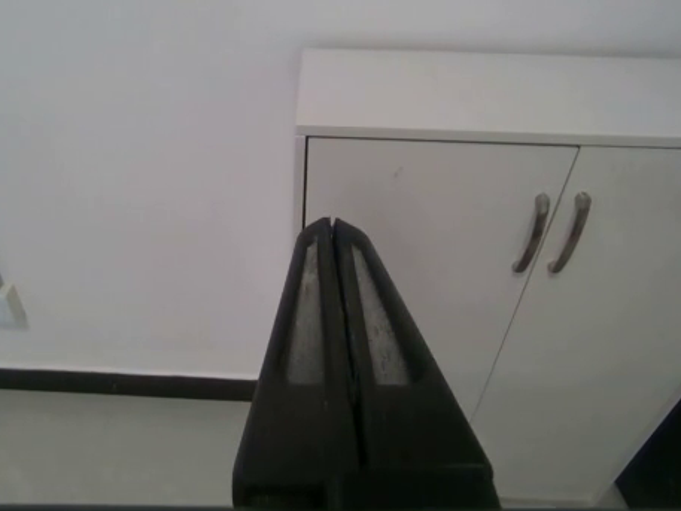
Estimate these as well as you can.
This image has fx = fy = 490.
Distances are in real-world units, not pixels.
Any idea how far point 105,441 is from point 111,27? about 711 millimeters
Any idea how far point 546,139 is from point 310,178? about 189 millimeters
Any idea how far point 172,350 is from point 558,380? about 633 millimeters
Estimate depth: point 310,178. about 403 millimeters
